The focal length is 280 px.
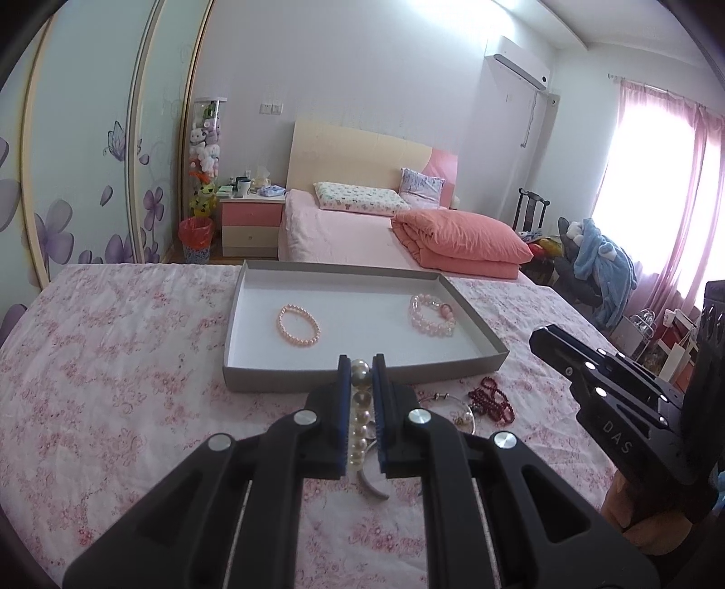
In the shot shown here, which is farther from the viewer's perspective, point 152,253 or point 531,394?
point 152,253

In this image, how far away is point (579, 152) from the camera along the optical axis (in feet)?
6.370

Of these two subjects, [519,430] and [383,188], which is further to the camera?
[383,188]

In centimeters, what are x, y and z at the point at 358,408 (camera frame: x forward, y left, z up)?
(11.5, 0.1, -4.9)

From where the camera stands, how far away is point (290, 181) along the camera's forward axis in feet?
6.494

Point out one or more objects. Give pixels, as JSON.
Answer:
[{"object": "floral bedspread", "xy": [113, 363]}]

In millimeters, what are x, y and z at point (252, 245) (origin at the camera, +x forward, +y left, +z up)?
(1908, 795, 365)

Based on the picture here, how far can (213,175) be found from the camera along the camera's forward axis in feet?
5.576

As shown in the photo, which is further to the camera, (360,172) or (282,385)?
(360,172)

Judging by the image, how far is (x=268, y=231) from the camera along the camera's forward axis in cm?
188.3

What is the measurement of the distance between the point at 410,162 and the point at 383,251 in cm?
124.0

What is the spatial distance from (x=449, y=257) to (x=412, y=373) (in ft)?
3.689

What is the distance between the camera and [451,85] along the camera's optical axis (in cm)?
189.1

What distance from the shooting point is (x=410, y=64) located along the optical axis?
171.4 centimetres

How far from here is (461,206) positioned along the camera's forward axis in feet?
8.684

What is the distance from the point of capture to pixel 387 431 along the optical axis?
71 millimetres

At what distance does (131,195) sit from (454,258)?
1714mm

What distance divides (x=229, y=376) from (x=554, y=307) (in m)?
0.675
